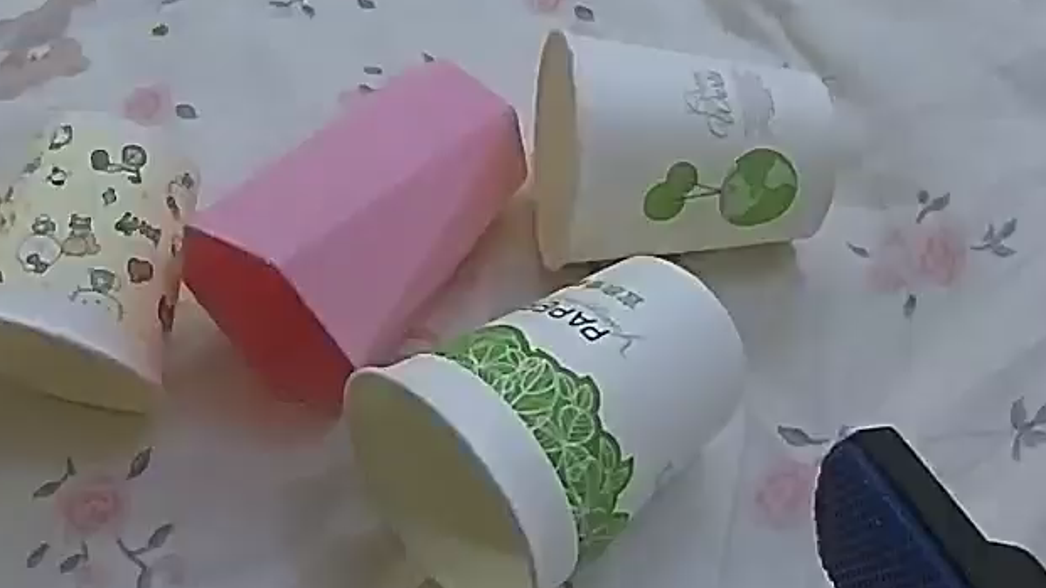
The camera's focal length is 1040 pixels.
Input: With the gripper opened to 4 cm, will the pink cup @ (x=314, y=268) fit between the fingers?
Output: No.
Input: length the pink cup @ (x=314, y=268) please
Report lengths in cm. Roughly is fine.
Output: 11
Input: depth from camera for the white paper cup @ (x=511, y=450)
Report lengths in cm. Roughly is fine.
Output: 21
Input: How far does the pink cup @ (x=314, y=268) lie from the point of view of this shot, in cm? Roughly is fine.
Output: 26
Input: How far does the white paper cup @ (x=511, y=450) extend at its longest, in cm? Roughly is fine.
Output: 10
